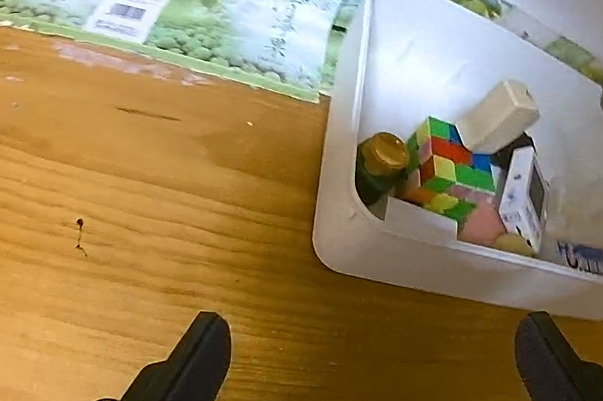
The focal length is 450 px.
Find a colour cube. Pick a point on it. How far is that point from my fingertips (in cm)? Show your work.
Where the fingertips would meet: at (367, 317), depth ≈ 13.1 cm
Colour cube: at (450, 177), depth ≈ 30.2 cm
Ahead = object depth - fingertip depth = 30.2 - 13.1 = 17.1 cm
Right of the fingertips ≈ 5.6 cm
Down from the fingertips ≈ -5.0 cm
Distance = sqrt(ahead^2 + right^2 + down^2) = sqrt(17.1^2 + 5.6^2 + (-5.0)^2) = 18.7 cm
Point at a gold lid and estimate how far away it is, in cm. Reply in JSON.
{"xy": [386, 155], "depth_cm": 30.2}
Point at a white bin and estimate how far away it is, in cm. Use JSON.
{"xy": [418, 55], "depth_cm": 41.6}
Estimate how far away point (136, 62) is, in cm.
30.4
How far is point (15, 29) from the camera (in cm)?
26.5
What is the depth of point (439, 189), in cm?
31.1
